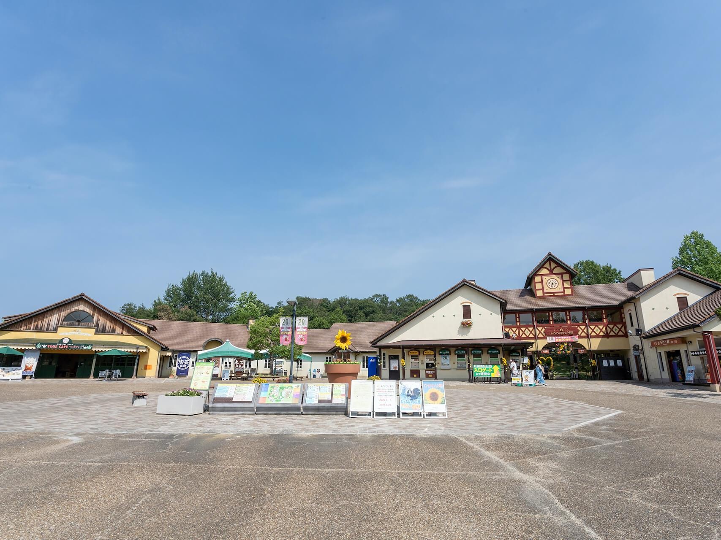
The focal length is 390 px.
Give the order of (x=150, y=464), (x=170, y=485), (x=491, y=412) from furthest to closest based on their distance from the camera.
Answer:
(x=491, y=412) → (x=150, y=464) → (x=170, y=485)

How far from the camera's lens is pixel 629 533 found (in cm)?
435

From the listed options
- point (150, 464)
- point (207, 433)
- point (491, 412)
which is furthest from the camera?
point (491, 412)

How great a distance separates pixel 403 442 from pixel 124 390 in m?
21.2

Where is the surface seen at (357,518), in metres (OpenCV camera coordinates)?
(-0.03, 3.07, 4.76)

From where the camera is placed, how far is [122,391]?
74.0ft

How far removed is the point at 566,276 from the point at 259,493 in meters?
37.9

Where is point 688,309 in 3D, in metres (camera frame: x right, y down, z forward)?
(23.39, 2.88, 27.28)

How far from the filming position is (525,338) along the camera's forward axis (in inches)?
1396

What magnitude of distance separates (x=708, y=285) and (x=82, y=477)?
38.4 m

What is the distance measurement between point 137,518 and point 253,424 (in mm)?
6748

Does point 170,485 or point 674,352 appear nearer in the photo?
point 170,485

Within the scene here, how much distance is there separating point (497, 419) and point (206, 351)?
25105 mm

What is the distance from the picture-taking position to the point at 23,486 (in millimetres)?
6015

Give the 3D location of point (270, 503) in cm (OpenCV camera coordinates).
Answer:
(-122, 319, 529)

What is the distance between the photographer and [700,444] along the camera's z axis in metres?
8.30

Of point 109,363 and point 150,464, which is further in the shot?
point 109,363

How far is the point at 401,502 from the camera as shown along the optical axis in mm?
5283

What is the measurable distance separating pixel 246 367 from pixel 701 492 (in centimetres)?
4330

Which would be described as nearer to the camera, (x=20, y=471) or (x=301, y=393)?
(x=20, y=471)

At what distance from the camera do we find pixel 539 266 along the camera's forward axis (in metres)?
37.4

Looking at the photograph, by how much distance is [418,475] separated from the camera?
6485 millimetres

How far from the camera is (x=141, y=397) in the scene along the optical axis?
1575 cm
